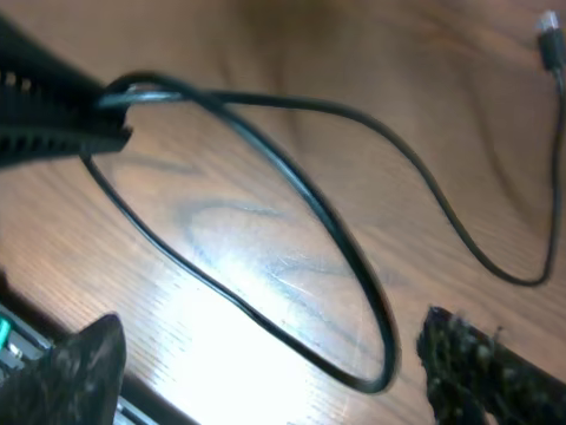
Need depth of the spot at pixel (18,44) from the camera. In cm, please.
11.6cm
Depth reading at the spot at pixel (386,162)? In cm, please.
31.0cm
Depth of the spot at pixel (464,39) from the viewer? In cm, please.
30.1cm
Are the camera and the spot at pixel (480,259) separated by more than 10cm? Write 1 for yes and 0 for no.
1
